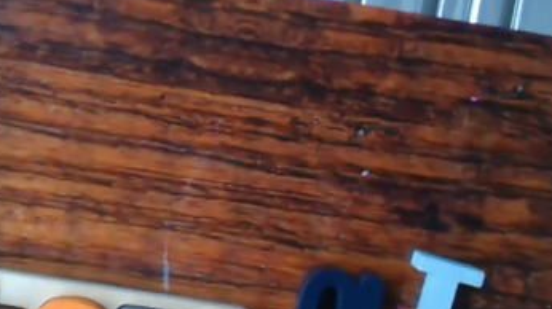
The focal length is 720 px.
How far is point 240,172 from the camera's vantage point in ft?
1.205

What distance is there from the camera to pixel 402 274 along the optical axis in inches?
14.70

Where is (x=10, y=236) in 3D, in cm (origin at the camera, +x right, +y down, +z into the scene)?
(-13.3, 4.1, 36.1)

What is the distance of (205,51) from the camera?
14.33 inches

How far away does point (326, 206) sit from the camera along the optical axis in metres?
0.370

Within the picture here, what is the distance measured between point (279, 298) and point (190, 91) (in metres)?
0.116

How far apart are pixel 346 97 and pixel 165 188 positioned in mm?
104

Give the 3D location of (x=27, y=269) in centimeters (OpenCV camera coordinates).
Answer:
(-12.5, 5.8, 36.2)

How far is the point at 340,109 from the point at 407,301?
0.106 metres

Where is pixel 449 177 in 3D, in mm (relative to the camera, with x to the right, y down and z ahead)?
(90, 12, 373)

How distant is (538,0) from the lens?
37.4 centimetres

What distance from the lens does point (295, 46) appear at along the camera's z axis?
0.367 meters

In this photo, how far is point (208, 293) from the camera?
36.8 centimetres

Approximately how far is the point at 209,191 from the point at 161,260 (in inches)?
1.68

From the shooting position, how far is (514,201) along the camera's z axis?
37.6 cm

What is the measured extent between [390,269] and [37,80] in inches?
7.99

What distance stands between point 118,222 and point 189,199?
37 mm

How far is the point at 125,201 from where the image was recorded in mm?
364
